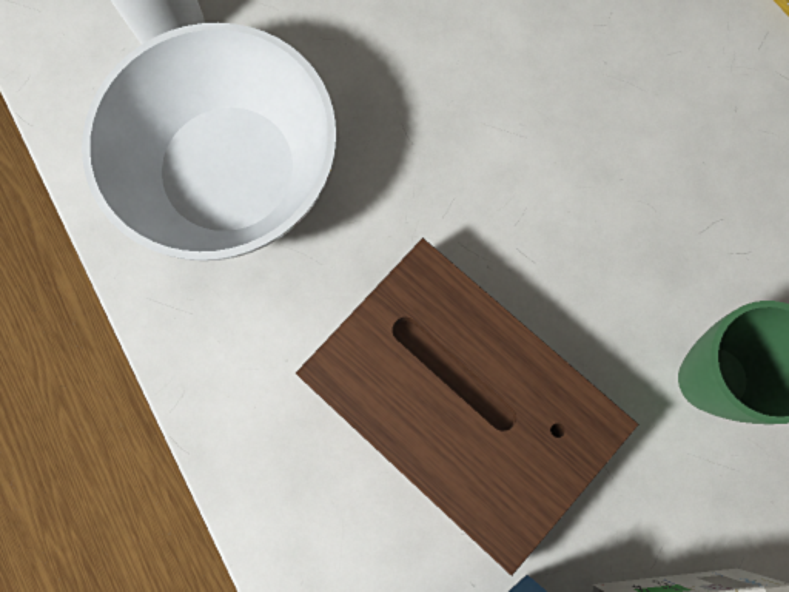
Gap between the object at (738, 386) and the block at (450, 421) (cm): 3.3
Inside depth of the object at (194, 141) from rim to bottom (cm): 4.4
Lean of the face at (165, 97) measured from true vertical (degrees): 36
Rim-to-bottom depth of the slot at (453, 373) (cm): 1.1
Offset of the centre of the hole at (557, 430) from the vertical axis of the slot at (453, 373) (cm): 6.1
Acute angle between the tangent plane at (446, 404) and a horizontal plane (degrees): 0
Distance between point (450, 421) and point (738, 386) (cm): 16.5
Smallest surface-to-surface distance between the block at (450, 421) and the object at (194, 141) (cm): 5.4
